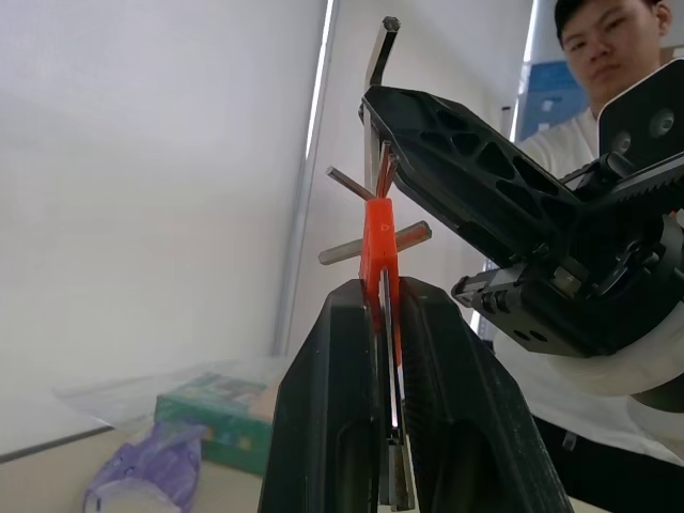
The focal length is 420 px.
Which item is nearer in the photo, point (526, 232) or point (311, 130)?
point (526, 232)

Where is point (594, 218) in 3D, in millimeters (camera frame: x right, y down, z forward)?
(71, -12, 115)

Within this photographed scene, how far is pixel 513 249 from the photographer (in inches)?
4.69

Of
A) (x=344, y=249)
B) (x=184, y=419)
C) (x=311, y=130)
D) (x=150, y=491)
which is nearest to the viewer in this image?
(x=344, y=249)

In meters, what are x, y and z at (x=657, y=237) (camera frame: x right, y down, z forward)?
(0.086, -0.006, 0.112)

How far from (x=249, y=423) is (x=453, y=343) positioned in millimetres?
525

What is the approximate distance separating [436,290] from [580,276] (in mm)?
57

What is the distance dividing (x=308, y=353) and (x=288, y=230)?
0.940 meters

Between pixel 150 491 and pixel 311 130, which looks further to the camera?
pixel 311 130

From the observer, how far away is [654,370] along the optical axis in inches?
4.47

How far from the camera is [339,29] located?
3.106 feet

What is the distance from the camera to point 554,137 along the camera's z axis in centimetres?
86.7

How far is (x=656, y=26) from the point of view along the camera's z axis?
0.767 meters

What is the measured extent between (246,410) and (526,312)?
50.4 centimetres

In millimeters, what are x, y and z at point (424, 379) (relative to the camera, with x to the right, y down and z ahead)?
(14, 19, 66)

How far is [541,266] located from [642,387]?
4.5cm

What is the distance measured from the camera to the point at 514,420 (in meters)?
0.060

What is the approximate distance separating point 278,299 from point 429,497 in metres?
0.984

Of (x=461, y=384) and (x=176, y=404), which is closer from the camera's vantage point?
(x=461, y=384)

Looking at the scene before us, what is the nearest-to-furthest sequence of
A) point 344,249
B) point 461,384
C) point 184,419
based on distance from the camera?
point 461,384 → point 344,249 → point 184,419

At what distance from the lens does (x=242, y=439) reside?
537 mm

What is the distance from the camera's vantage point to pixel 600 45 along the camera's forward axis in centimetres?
78.6

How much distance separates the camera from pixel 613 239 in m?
0.116
